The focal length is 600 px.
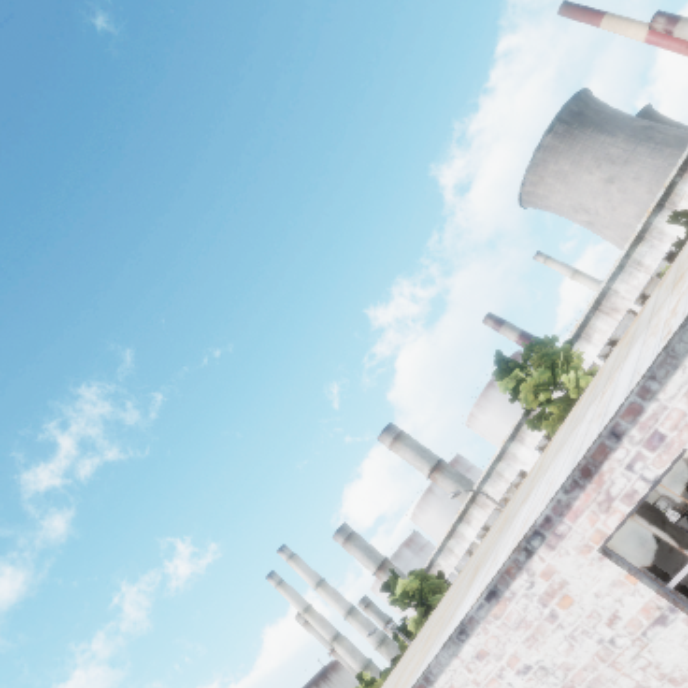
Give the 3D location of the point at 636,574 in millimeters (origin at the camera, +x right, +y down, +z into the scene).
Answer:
(3473, 2796, 7439)

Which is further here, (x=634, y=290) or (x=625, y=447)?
(x=634, y=290)

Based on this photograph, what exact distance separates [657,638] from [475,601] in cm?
216

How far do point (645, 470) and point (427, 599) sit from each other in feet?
91.0

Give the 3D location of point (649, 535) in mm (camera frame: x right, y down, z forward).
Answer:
(4893, 3135, 10077)

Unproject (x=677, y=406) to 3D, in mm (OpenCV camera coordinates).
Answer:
(3504, 688, 6694)

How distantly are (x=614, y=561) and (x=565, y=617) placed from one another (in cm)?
115

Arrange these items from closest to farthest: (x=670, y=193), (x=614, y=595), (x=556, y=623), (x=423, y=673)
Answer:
(x=614, y=595)
(x=556, y=623)
(x=423, y=673)
(x=670, y=193)

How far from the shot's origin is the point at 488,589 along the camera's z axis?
8.60 metres

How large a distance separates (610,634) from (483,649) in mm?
1948

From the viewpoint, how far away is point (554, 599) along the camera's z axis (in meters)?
8.05

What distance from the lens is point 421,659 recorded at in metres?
11.1

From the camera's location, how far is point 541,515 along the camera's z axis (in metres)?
7.57

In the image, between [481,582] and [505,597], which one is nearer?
[505,597]

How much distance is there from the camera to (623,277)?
3854cm

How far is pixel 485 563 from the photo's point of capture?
1066cm

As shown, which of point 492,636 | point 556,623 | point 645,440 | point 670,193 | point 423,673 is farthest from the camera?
point 670,193

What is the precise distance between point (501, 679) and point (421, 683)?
154 cm

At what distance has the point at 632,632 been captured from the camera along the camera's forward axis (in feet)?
24.8

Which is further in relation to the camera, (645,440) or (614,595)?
(614,595)

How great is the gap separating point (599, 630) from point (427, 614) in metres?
25.2

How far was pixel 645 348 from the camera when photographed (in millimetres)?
7714

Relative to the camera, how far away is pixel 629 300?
3865cm
